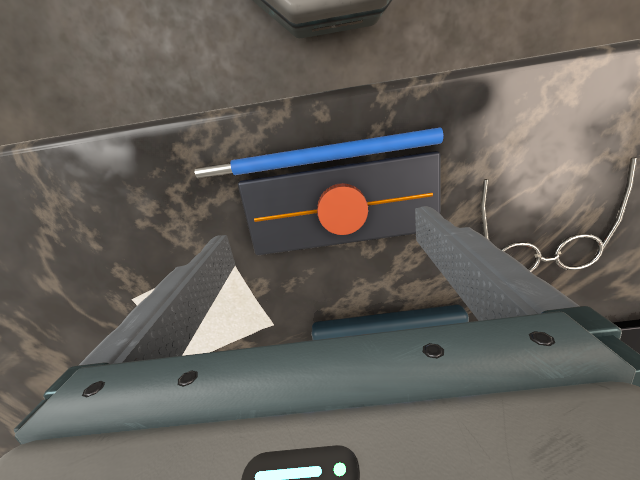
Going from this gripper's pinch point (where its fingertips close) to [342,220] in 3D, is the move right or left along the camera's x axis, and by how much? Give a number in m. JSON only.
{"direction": "right", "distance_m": 0.023}

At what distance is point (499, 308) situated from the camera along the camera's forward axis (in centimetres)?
10.5

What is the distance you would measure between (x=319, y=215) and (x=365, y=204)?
0.164 feet

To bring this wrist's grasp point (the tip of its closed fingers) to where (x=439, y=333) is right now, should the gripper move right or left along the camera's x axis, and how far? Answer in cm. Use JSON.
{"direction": "right", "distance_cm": 2.8}

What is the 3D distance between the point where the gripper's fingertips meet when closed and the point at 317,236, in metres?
0.14

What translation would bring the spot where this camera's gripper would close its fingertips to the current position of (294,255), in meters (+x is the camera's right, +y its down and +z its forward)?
(-0.033, 0.021, 0.161)

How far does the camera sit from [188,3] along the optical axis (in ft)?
2.89

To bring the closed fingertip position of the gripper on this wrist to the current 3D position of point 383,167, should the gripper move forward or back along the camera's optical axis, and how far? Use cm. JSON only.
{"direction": "forward", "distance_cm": 10.9}

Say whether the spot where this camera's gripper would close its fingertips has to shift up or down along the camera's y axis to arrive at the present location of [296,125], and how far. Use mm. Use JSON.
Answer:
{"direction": "up", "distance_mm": 118}

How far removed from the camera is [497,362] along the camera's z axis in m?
0.06

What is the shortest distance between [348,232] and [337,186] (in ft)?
0.17

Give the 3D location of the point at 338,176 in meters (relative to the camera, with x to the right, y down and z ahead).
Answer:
(0.020, -0.068, 0.321)

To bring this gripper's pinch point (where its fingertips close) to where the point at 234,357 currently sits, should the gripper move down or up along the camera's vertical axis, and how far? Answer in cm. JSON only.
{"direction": "down", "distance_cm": 3.2}

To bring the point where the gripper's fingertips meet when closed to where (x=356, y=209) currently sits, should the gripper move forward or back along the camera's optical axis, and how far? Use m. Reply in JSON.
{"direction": "forward", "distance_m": 0.110}

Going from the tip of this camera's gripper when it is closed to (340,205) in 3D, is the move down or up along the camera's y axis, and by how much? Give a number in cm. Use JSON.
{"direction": "up", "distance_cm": 3.5}

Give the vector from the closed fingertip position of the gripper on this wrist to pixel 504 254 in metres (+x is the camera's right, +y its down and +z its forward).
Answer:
(0.076, 0.008, -0.084)

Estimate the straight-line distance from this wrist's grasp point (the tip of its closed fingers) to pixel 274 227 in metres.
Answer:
0.14

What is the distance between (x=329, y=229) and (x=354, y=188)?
5.2 centimetres

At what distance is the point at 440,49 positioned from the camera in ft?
3.03

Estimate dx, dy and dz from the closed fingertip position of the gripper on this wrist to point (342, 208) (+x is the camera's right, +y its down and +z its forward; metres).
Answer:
(0.023, -0.032, 0.109)
